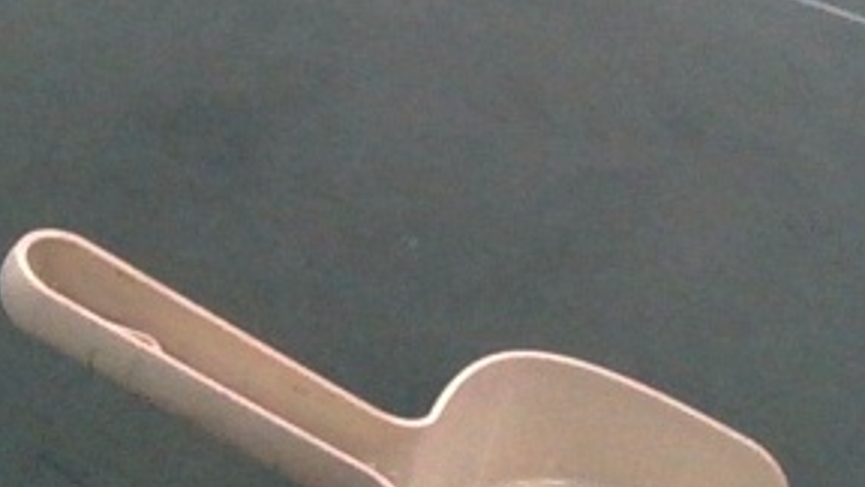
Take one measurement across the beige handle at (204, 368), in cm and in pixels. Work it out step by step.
Actual span ≈ 12.8 cm
Endpoints: (7, 259), (398, 476)
Span in pixels = sqrt((398 - 7)^2 + (476 - 259)^2) = 447 px
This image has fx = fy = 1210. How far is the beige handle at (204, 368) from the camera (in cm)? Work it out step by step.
Distance from the camera = focal length * actual span / span in pixels = 1210 * 12.8 / 447 = 34.6 cm
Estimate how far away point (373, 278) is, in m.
0.59
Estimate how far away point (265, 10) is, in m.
0.88
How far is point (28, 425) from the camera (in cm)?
42.1
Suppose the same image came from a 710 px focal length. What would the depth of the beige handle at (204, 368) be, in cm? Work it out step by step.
Distance from the camera = focal length * actual span / span in pixels = 710 * 12.8 / 447 = 20.3 cm
